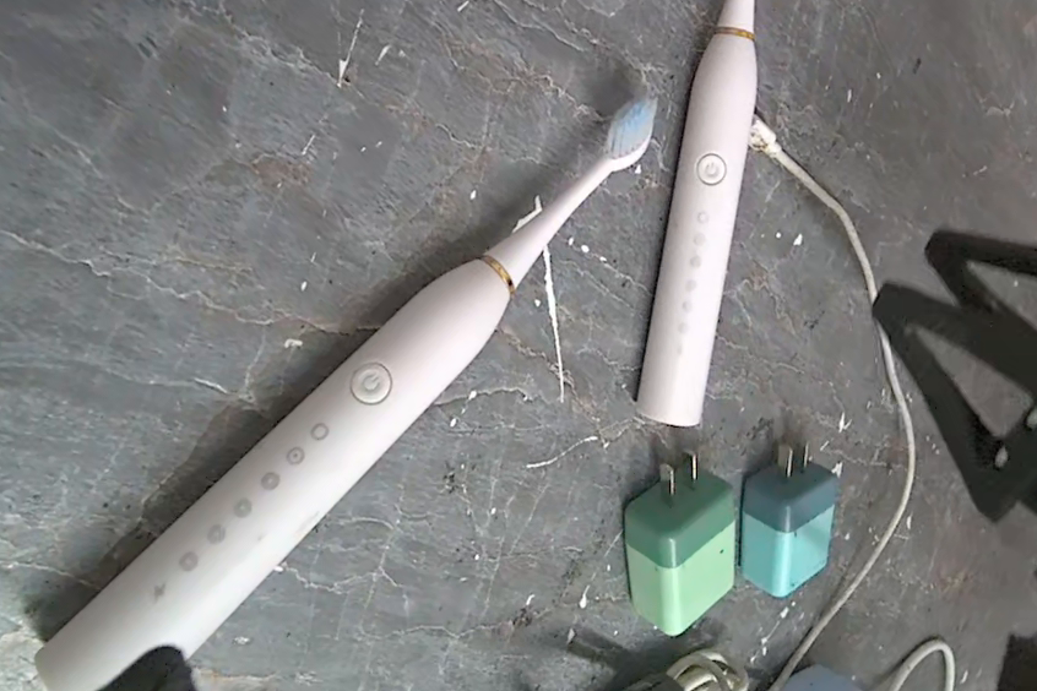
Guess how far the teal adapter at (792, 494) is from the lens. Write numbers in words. Thirty-six centimetres.
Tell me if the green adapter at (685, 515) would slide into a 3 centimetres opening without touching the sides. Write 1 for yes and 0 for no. 0
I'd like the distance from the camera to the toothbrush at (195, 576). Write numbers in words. Nineteen centimetres.
